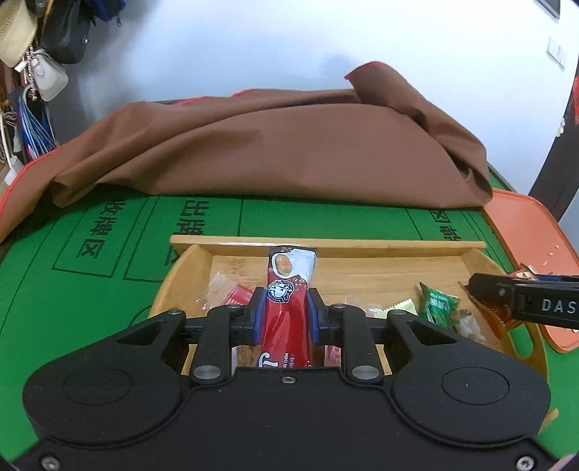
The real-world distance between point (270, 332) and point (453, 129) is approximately 53.9 centimetres.
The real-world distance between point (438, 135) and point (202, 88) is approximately 68.1 centimetres.
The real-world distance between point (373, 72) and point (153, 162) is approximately 49.3 centimetres.
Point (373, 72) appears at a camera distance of 51.1 centimetres.
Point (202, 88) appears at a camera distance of 73.6 centimetres.
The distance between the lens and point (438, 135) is 47.2 centimetres.
